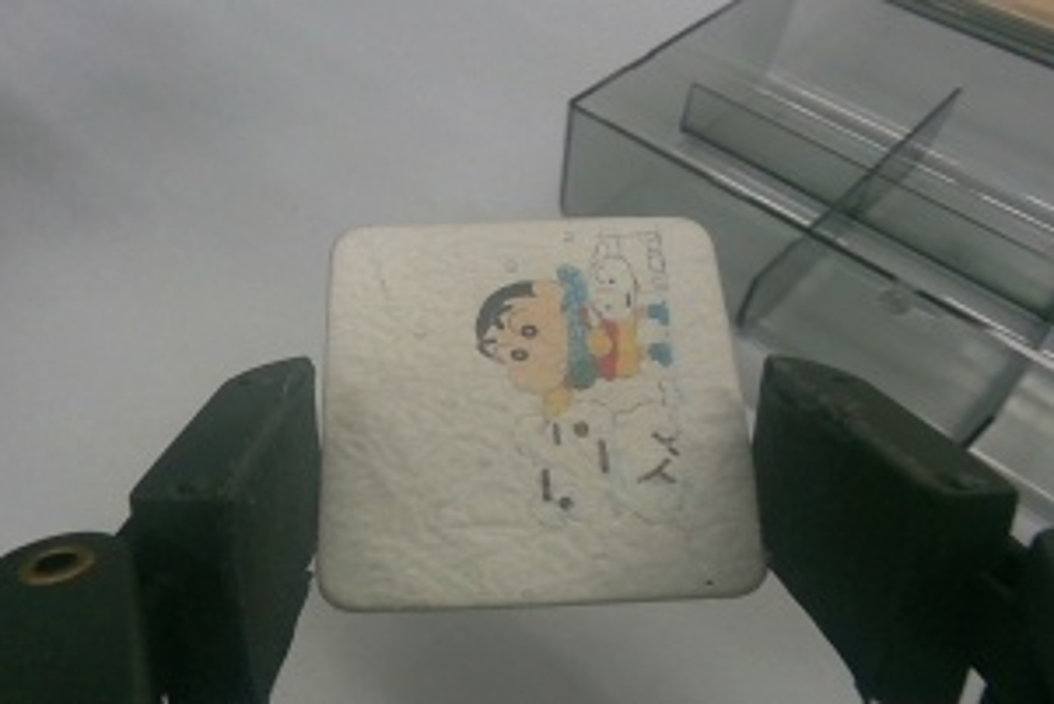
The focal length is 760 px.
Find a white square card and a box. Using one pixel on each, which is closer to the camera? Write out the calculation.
White square card: at (537, 411), depth ≈ 9.4 cm
Box: at (968, 194), depth ≈ 23.5 cm
Compare the depths: 9.4 < 23.5
Closer: white square card
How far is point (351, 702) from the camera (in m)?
0.146
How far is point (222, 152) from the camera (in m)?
0.243
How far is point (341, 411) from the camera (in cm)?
9.4
